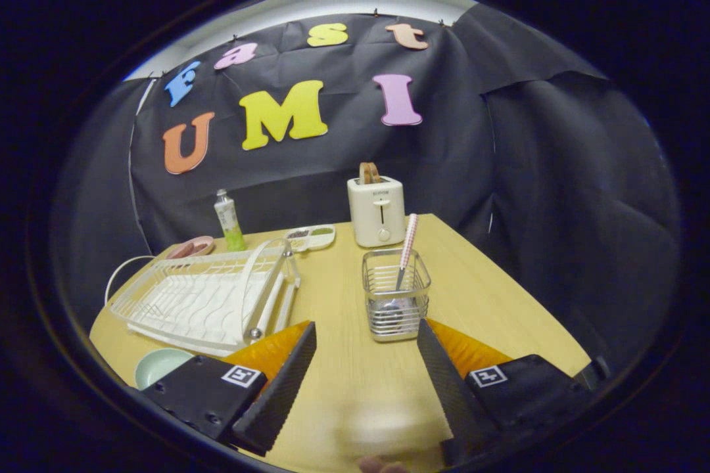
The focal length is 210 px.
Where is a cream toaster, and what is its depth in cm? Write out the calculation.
Pixel: (377, 199)
Edges: (351, 213), (404, 208)
Size in pixels = √((404 − 351)² + (213 − 208)²) = 53 px
Actual size ≈ 12.2 cm
Distance from the camera = focal length × actual size ÷ size in pixels = 210 × 12.2 ÷ 53 = 48.3 cm
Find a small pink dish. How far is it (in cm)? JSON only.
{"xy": [198, 245], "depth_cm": 60.2}
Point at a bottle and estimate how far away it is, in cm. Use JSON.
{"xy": [225, 205], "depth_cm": 48.4}
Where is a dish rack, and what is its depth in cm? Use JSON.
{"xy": [198, 303], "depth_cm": 28.2}
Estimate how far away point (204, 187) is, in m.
0.654
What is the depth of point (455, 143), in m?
0.729
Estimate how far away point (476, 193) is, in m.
0.820
